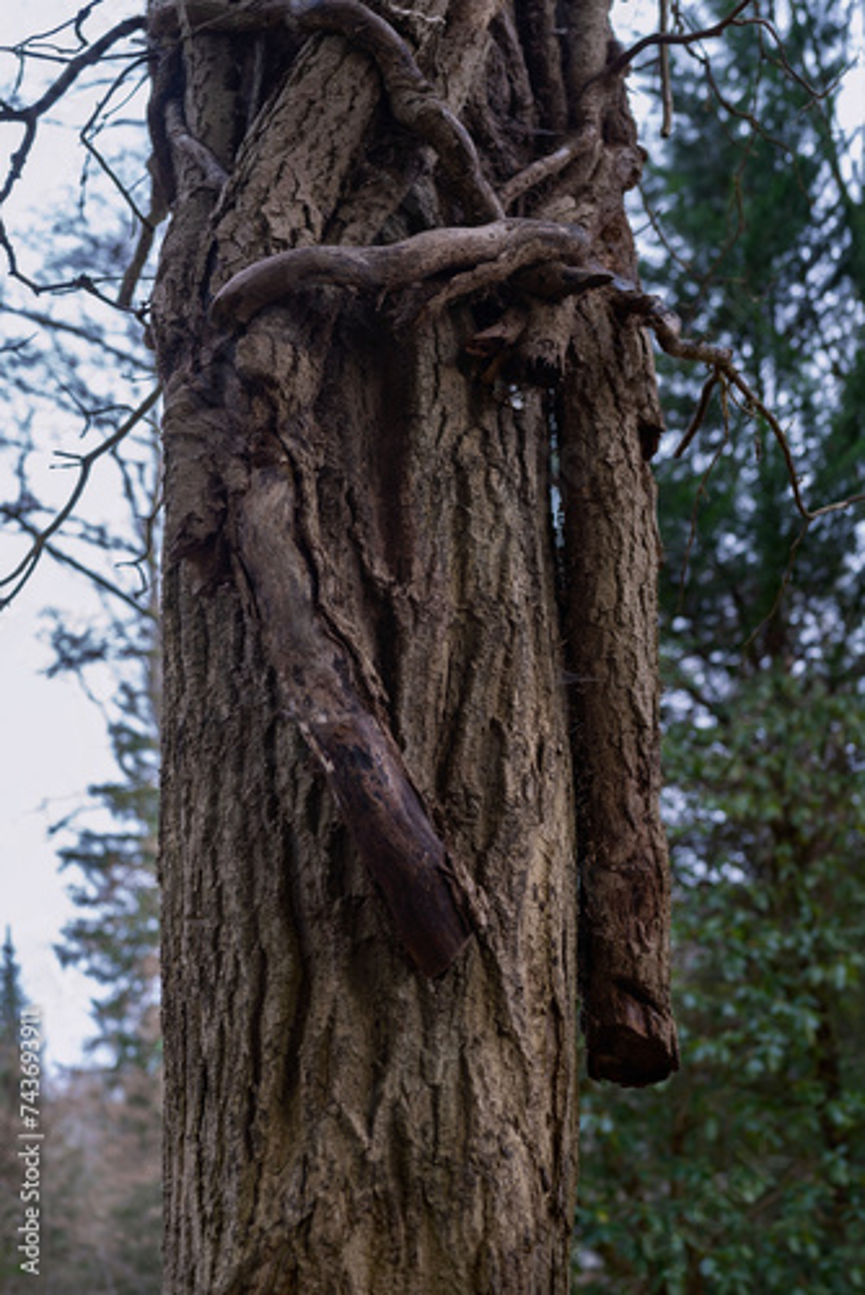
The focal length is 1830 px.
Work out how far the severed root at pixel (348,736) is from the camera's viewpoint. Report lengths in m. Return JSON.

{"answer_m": 2.36}

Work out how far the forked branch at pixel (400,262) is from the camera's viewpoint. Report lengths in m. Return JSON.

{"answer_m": 2.60}

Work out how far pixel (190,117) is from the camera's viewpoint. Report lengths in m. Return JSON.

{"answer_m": 2.96}

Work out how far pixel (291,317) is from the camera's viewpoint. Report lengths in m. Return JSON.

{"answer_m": 2.57}

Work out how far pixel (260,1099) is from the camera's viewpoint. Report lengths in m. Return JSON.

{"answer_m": 2.38}

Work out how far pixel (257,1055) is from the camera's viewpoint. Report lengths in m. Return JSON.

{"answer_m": 2.40}

